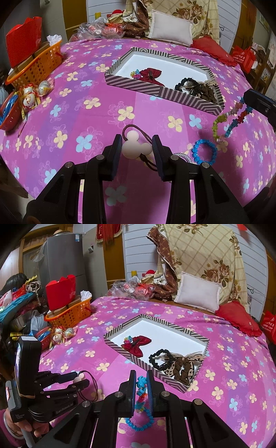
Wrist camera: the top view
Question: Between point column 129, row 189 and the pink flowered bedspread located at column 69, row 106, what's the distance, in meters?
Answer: 0.232 m

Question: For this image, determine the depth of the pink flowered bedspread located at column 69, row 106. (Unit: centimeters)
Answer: 23.3 cm

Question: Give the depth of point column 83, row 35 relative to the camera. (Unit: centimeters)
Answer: 57.2 cm

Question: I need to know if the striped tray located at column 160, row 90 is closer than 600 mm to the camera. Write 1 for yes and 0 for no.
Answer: 1

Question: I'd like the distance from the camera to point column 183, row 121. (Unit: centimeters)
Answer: 21.9 cm

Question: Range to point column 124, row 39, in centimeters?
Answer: 59.0 cm

